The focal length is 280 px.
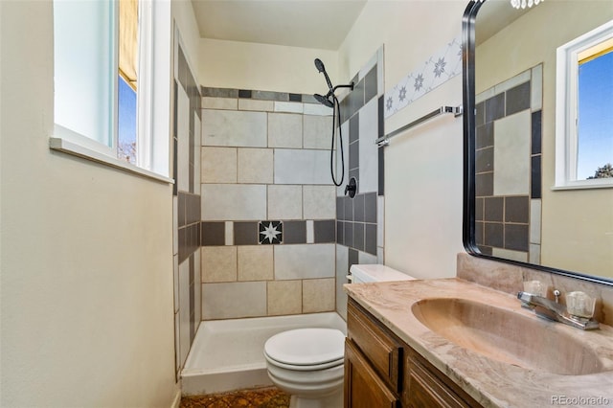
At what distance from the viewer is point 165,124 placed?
143 cm

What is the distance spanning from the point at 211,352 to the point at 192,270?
0.59 meters

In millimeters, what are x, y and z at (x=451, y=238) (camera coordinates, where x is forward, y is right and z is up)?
(1143, 583, -140)

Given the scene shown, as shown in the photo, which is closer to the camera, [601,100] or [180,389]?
[601,100]

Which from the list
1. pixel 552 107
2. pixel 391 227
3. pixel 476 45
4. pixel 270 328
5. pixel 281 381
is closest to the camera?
pixel 552 107

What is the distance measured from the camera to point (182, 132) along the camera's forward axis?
5.69 feet

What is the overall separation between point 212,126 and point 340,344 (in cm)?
191

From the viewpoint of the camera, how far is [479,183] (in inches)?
39.4

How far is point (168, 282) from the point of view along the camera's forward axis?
142 centimetres

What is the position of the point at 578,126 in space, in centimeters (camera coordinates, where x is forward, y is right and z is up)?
(71, 67, 19)

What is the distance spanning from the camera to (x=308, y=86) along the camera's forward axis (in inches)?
101

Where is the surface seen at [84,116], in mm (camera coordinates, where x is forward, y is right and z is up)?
(867, -676, 267)

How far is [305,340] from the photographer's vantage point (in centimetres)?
159

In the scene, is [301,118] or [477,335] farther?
[301,118]

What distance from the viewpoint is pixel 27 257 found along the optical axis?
53cm

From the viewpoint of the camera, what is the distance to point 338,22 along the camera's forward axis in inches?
85.7

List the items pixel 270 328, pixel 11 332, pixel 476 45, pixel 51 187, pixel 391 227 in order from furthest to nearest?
1. pixel 270 328
2. pixel 391 227
3. pixel 476 45
4. pixel 51 187
5. pixel 11 332

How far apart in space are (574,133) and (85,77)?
1.37m

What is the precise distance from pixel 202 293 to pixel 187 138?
4.21ft

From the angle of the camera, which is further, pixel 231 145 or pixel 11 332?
pixel 231 145

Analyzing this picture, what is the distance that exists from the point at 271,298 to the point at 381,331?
1855mm

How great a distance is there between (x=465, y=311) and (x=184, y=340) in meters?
1.62

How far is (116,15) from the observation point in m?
1.02
